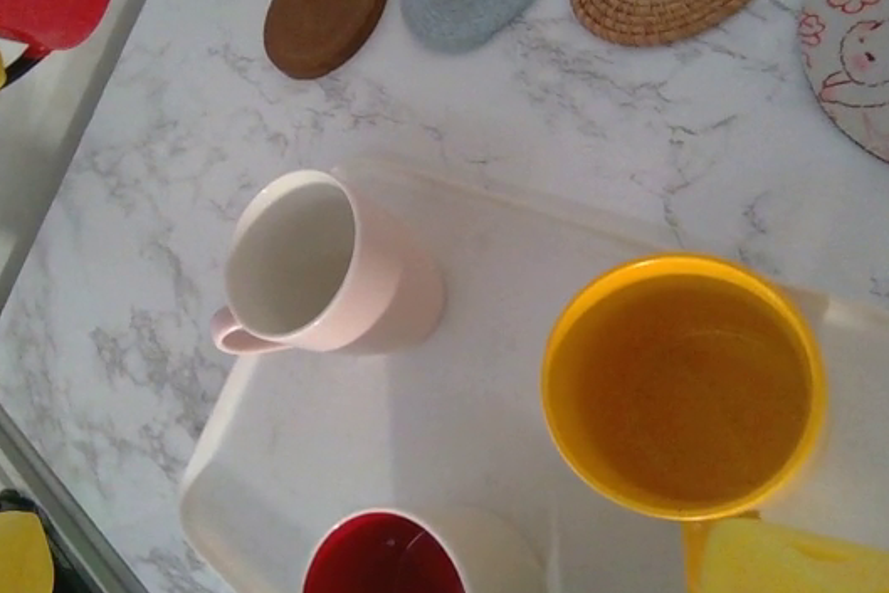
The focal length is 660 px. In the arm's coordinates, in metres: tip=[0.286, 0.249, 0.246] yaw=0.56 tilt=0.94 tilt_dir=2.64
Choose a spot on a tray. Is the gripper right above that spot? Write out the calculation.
Tray: pixel (506, 392)
Spot straight below the gripper: (684, 541)
Error right in the picture ≈ -0.074 m
Error up in the picture ≈ 0.071 m
Picture right, in the arm's axes = (cos(yaw), sin(yaw)) = (cos(0.56), sin(0.56)) = (0.847, 0.531)
Picture up, in the arm's axes = (-sin(yaw), cos(yaw)) = (-0.531, 0.847)
Move = error right × picture right + error up × picture up = -0.074 × (0.847, 0.531) + 0.071 × (-0.531, 0.847) = (-0.100, 0.021) m
New position = tip + move = (0.286, 0.249) + (-0.100, 0.021) = (0.186, 0.270) m
Length of the move = √((-0.100)² + 0.021²) = 0.102 m
Lined up (within 0.02 m)? 0.102 ≥ 0.02, so no
